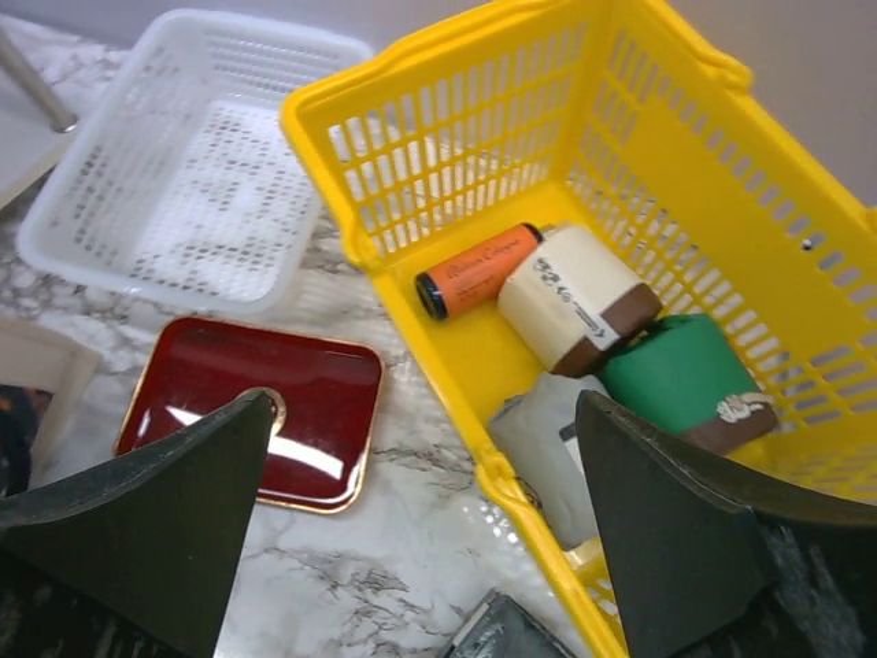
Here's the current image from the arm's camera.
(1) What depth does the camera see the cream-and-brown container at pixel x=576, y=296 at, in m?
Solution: Estimated at 0.468 m.
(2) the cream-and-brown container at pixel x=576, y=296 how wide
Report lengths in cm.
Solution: Looks like 11.6 cm.
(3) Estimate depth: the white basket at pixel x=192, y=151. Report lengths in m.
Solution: 0.657 m or so.
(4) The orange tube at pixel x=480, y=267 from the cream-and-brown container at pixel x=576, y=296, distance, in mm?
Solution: ~110 mm
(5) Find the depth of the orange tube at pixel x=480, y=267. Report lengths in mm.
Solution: Somewhere near 538 mm.
